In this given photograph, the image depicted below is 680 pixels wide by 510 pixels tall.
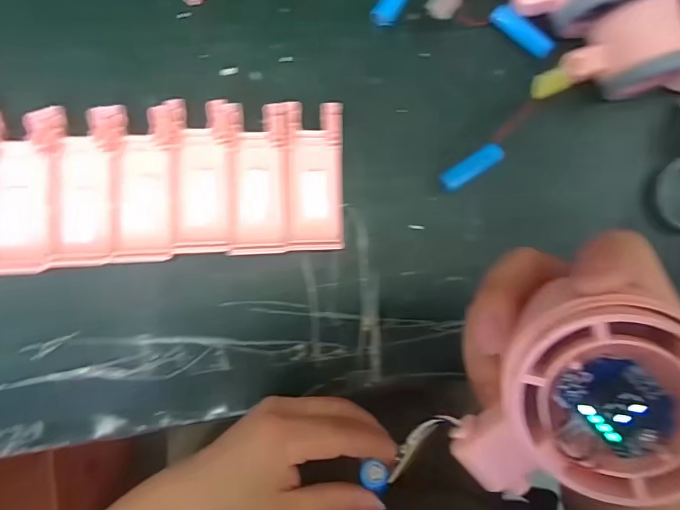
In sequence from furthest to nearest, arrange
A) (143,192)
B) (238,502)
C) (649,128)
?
(649,128)
(143,192)
(238,502)

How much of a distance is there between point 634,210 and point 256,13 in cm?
33.5

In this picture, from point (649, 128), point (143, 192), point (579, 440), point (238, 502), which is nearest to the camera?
point (579, 440)

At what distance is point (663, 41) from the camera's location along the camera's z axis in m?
0.300

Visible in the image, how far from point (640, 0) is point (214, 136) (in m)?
0.315

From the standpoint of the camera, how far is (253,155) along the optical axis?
30.9cm

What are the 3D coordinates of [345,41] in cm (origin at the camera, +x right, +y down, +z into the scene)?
(0.4, -15.9, 32.5)

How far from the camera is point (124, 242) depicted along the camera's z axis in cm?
29.5

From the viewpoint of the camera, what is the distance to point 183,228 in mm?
302

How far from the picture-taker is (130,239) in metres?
0.297

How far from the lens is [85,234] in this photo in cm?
29.3

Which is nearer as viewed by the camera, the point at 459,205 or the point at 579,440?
the point at 579,440

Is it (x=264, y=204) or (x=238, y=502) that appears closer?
(x=238, y=502)

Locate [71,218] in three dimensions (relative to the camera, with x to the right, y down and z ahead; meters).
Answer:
(-0.181, -0.025, 0.295)

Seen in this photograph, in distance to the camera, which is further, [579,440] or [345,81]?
[345,81]

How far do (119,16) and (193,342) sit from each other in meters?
0.238

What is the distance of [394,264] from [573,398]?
20.4cm

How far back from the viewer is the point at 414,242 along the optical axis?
0.325 m

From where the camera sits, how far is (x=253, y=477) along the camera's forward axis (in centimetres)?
21.3

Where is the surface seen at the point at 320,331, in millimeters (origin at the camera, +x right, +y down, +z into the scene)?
(-14, 55, 313)

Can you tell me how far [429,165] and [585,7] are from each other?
161 millimetres

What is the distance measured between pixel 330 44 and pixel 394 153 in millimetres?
94

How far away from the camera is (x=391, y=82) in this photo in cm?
33.0
